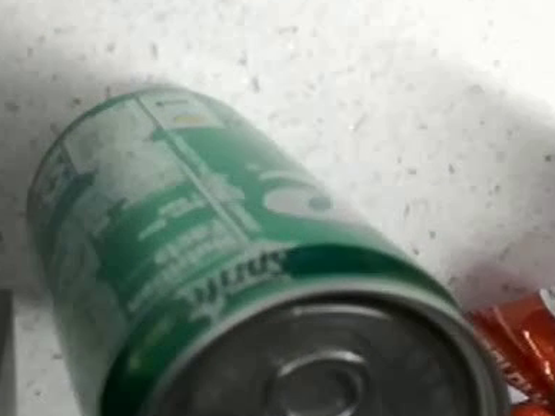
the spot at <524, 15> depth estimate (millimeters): 248
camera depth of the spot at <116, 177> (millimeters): 178
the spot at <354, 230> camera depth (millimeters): 150
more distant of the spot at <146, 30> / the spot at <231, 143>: spot at <146, 30>
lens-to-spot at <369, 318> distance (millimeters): 137
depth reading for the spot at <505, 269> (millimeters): 273
